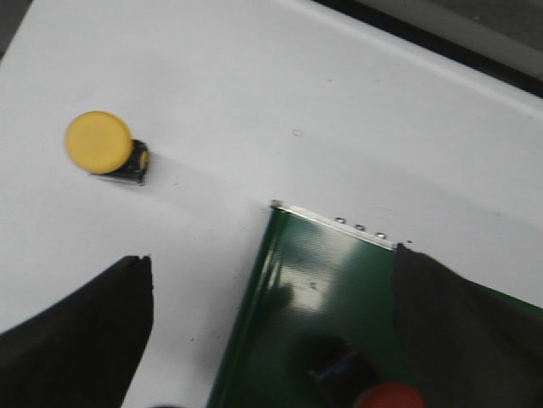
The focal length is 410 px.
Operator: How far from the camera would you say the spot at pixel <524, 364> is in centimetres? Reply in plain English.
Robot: Roughly 6.7 cm.
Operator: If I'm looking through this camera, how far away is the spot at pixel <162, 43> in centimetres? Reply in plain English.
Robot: I'd say 34.1 cm.
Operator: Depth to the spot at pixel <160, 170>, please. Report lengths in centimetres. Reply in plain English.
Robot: That's 32.3 cm.
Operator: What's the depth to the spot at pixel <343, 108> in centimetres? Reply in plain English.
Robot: Roughly 35.0 cm.
